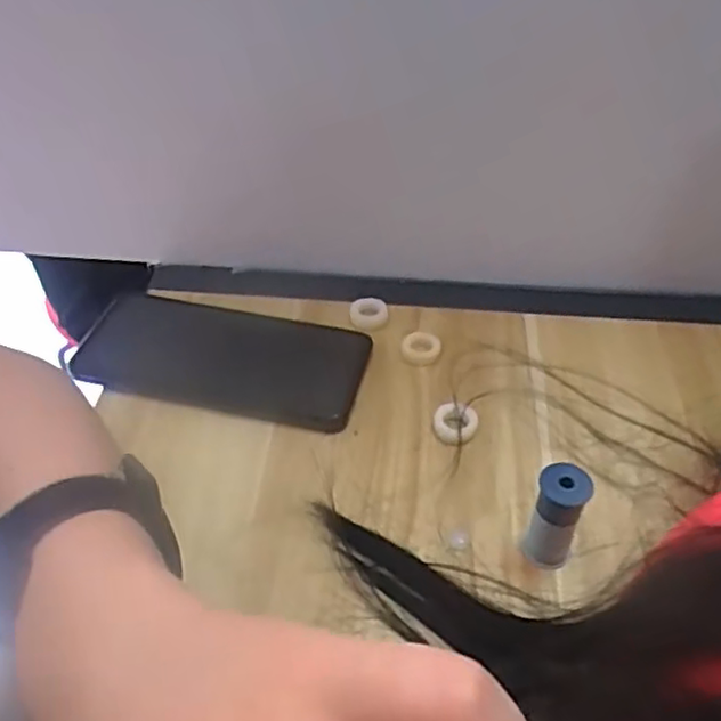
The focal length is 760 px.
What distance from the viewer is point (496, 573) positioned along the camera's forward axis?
0.338m

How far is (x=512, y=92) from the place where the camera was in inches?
11.53

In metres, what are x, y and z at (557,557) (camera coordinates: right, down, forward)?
(0.088, 0.088, 0.340)

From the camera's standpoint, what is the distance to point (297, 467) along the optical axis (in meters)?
0.385

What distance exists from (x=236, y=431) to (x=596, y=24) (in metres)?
0.254

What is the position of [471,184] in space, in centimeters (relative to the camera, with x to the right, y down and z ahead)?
(5.4, -8.5, 36.7)

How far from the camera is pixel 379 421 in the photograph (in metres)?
0.407

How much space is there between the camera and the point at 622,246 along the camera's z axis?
443 millimetres

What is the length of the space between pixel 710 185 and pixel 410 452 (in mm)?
213

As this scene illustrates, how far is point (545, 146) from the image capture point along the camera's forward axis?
0.345m

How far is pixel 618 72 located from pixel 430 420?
0.190 m

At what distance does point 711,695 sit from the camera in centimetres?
22.8

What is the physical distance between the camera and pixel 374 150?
0.326m

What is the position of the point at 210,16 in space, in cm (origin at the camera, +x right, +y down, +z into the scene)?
(-4.6, -10.6, 23.3)

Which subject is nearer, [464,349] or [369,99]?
[369,99]

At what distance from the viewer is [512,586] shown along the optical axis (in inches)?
13.14

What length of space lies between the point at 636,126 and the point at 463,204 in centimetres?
8.9

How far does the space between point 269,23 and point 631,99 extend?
0.578 feet

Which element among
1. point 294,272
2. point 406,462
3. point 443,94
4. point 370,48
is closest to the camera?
point 370,48

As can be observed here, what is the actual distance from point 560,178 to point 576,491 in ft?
0.518

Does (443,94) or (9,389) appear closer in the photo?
(443,94)

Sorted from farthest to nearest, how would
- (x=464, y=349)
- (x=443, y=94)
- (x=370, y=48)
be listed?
(x=464, y=349)
(x=443, y=94)
(x=370, y=48)

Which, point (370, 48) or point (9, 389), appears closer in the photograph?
point (370, 48)
